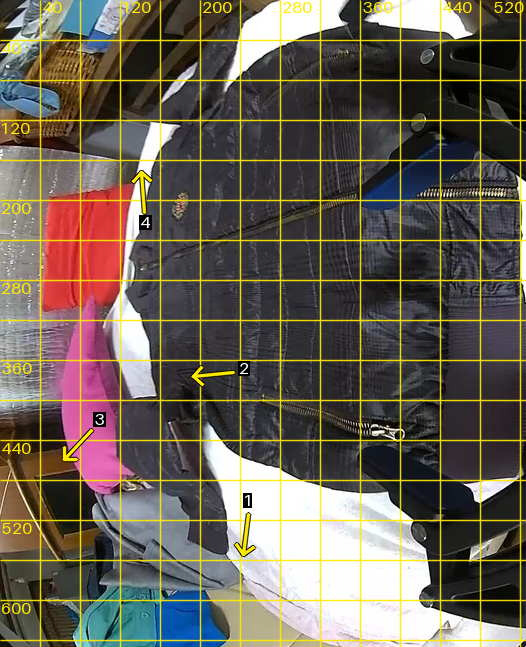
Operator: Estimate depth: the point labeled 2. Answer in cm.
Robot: 35.8 centimetres
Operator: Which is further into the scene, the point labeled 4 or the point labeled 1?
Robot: the point labeled 4
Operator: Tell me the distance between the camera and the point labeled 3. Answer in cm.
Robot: 60.2 centimetres
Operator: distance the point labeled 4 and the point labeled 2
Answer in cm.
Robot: 56.4 centimetres
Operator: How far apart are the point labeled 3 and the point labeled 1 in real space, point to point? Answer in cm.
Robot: 63.4 centimetres
